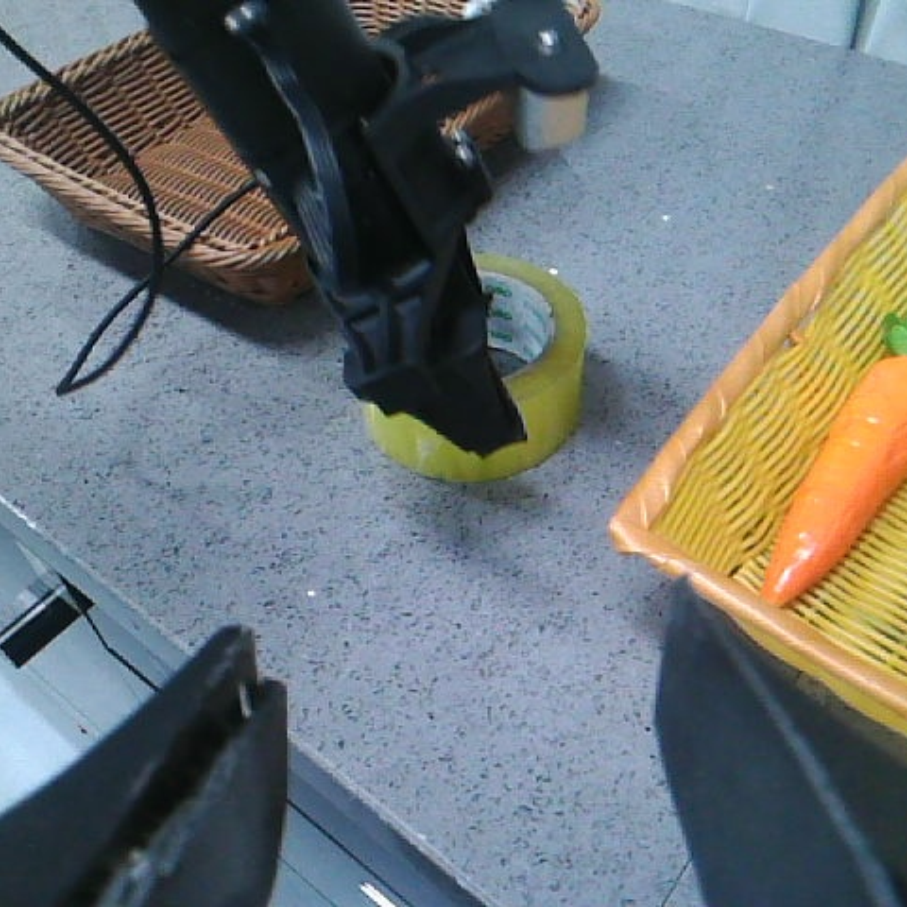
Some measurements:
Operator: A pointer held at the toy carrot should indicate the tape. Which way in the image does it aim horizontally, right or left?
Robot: left
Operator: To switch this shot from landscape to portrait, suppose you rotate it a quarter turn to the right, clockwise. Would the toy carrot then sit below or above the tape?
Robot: below
